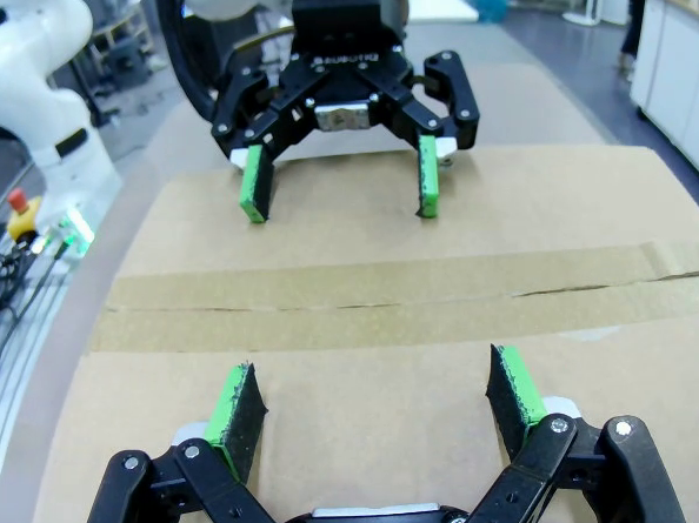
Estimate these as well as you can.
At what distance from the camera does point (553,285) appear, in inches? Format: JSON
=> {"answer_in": 7.1}
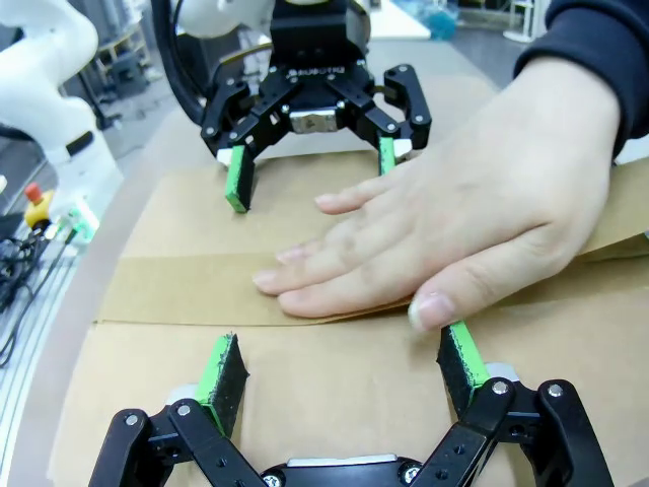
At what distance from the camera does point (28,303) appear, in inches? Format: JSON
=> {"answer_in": 20.2}
